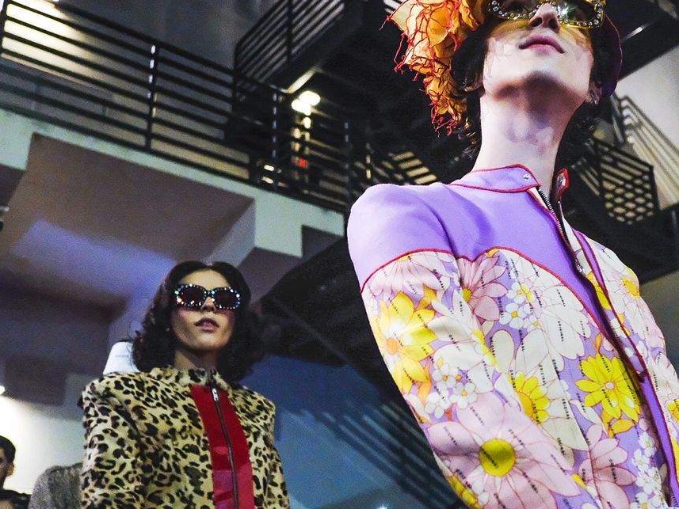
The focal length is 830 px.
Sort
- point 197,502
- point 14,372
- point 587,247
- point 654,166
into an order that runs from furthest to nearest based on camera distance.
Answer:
point 654,166
point 14,372
point 197,502
point 587,247

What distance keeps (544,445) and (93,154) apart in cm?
563

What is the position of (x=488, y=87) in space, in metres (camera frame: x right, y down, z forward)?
(0.22, -0.24, 1.19)

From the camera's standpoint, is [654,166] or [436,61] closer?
[436,61]

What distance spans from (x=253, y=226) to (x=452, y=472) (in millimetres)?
5565

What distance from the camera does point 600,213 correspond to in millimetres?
8529

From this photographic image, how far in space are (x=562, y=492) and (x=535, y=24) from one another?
71 centimetres

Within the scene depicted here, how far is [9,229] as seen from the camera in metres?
6.68

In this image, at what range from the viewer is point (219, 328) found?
2721 millimetres

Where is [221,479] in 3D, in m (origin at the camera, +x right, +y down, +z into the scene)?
(-0.33, 0.63, 2.32)

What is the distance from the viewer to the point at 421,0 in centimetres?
135

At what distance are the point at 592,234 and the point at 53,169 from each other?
194 inches

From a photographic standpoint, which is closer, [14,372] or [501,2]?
[501,2]

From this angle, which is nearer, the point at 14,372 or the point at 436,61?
the point at 436,61

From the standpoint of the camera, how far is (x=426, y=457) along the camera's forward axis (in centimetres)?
868

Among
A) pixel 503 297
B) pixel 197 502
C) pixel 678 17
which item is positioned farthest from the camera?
pixel 678 17

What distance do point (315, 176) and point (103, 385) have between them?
5.04m

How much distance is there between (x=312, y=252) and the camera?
6.65 meters

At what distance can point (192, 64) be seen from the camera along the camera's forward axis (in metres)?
9.54

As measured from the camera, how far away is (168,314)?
108 inches

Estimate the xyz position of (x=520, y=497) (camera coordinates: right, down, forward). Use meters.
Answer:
(0.16, 0.21, 0.71)

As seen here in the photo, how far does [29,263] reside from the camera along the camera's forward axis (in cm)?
720

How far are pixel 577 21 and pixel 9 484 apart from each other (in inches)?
275
